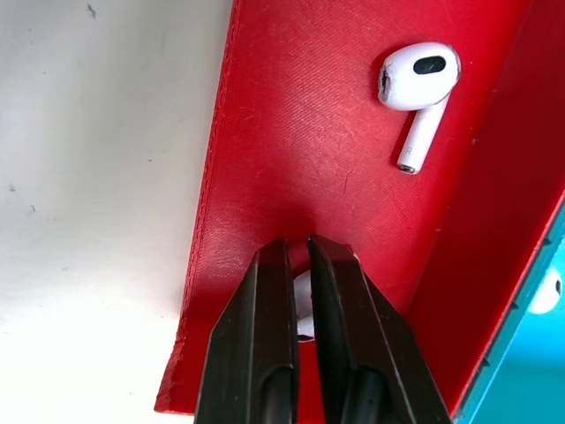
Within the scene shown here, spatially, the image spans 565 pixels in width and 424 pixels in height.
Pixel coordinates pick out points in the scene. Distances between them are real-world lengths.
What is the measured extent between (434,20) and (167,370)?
12.0 cm

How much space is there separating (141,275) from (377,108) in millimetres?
86

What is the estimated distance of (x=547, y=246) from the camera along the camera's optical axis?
3.19 inches

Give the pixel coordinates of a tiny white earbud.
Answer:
(304,314)

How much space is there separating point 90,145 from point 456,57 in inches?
3.75

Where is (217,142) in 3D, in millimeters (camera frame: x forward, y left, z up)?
(92, 16, 18)

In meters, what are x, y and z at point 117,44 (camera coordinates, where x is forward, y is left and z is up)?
(0.085, 0.039, 0.041)

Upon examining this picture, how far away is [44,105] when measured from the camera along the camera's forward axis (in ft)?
0.292

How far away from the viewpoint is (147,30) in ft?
0.277

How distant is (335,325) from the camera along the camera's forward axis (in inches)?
2.55

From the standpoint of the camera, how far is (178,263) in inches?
4.27

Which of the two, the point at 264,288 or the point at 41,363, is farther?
the point at 41,363

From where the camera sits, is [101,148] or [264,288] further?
[101,148]

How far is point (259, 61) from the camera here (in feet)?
0.281

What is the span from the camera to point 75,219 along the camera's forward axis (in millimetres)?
101

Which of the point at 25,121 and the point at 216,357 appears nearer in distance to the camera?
the point at 216,357

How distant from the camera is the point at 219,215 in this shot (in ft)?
0.326

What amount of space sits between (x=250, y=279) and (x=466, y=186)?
0.235 feet
